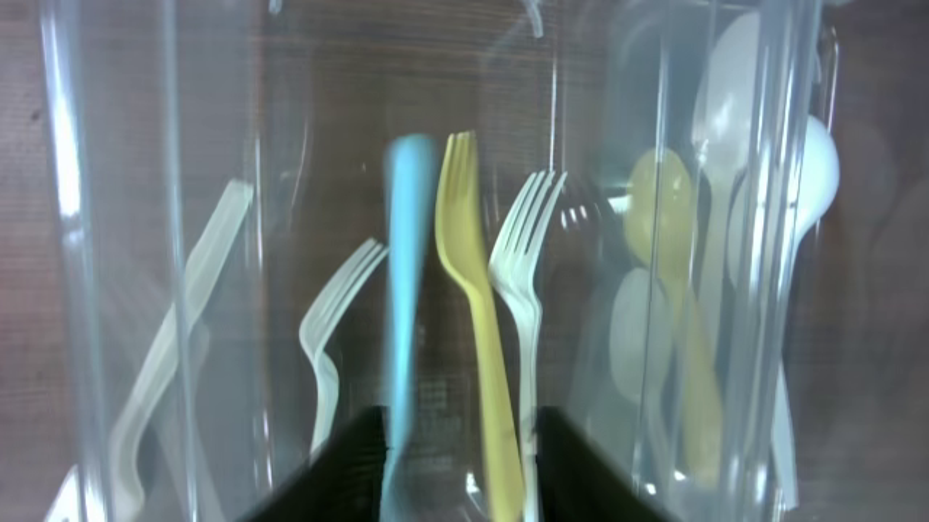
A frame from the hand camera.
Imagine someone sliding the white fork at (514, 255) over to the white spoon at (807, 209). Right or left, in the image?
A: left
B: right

B

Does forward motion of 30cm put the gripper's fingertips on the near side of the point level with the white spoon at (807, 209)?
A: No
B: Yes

A

